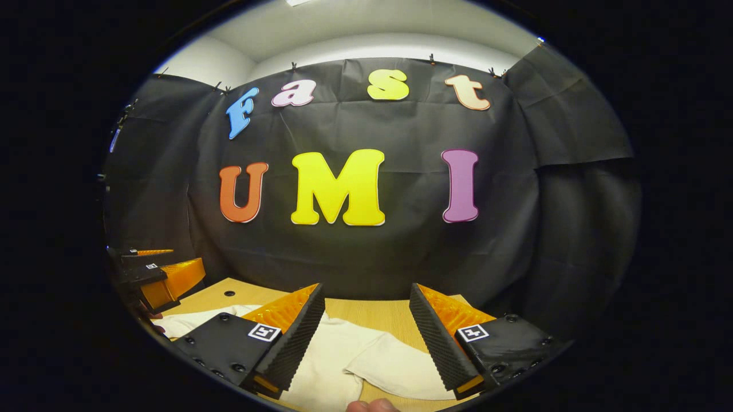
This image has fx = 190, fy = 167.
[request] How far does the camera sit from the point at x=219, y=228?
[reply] 71.1cm.
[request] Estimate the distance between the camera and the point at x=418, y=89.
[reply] 65.2cm.
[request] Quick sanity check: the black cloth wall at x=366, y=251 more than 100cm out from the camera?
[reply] No.
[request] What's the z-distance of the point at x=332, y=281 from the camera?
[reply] 67.6cm.
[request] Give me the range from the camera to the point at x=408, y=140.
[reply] 64.8cm.
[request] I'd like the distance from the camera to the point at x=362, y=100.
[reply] 67.1cm.
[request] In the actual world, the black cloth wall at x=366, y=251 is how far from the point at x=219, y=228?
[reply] 76.3cm.
